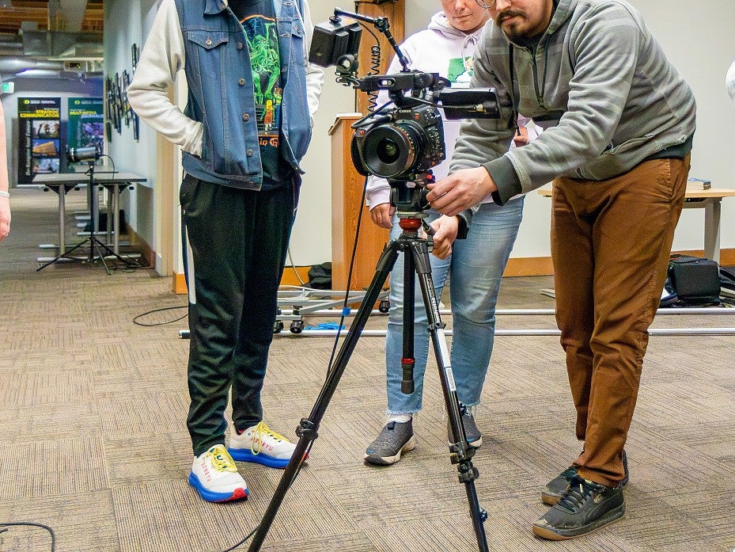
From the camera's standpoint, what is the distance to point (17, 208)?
46.5 feet

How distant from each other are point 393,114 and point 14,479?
153 cm

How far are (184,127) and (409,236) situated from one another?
77cm

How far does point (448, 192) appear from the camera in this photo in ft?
5.62

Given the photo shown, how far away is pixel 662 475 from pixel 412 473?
665mm

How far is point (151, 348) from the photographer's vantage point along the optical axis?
165 inches

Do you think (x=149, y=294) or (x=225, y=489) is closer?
(x=225, y=489)

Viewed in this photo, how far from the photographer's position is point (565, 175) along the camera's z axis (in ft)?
6.87

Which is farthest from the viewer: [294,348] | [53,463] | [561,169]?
[294,348]

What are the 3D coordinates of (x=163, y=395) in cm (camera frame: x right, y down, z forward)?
(-73, 43, 336)

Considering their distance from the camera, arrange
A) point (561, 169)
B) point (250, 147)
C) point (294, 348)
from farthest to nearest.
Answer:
point (294, 348)
point (250, 147)
point (561, 169)

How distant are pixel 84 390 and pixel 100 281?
3040mm

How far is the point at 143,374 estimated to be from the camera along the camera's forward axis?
3672 millimetres

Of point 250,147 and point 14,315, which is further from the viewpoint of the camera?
point 14,315

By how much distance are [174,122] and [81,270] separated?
199 inches

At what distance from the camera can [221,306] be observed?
7.51 ft

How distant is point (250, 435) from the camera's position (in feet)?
8.37

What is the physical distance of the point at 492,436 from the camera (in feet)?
9.27

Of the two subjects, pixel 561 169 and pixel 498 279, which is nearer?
pixel 561 169

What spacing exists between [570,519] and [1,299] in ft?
14.5

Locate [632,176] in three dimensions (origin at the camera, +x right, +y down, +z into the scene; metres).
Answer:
(0.59, -0.22, 2.01)

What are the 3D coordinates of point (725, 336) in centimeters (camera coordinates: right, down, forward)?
(168, 29, 428)

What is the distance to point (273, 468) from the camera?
2529 millimetres
